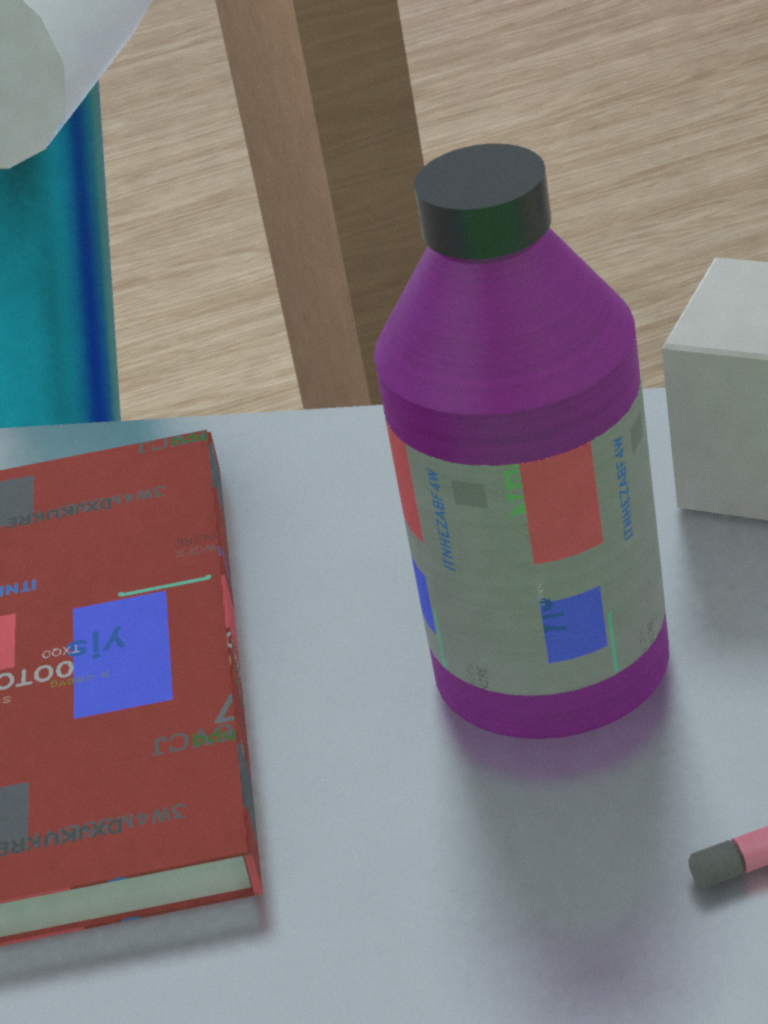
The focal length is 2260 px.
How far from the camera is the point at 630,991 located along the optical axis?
504mm

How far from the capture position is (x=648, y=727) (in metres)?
0.571

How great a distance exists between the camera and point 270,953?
0.529 metres

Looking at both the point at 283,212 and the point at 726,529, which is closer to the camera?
the point at 726,529

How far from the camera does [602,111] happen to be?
3091mm

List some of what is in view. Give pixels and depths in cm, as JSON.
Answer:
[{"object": "bottle", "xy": [522, 459], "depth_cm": 52.1}]

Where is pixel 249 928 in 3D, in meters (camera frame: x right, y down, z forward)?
(-0.032, 0.099, 0.537)

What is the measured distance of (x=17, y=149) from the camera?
691mm

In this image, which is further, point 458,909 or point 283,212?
point 283,212

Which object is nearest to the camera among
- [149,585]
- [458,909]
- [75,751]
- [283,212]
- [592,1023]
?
[592,1023]

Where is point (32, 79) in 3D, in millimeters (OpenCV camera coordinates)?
(-105, -129, 674)

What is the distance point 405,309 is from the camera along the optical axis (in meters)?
0.527

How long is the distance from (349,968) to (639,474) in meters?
0.136

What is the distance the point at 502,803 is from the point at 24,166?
27.8 centimetres

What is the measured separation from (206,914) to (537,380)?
0.151 metres

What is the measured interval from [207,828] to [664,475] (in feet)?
0.611

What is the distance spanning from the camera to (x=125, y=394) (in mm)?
2707

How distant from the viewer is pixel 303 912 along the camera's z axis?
21.19 inches
